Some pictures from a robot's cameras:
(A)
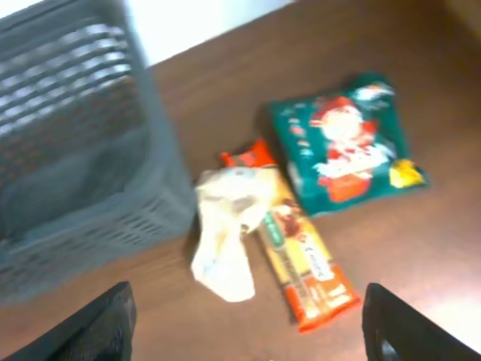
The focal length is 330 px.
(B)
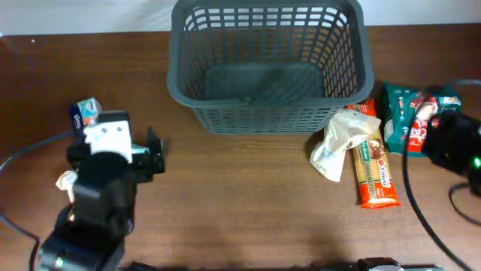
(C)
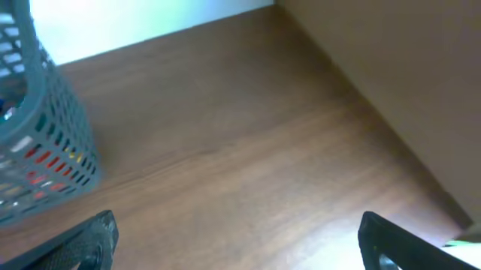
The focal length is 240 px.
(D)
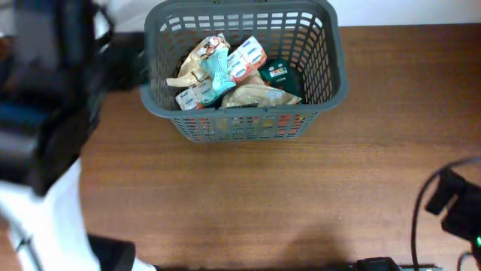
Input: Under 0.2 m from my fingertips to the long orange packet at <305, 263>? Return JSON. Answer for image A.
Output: {"estimate": false}
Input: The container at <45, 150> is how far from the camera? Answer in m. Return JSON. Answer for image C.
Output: {"estimate_m": 0.326}
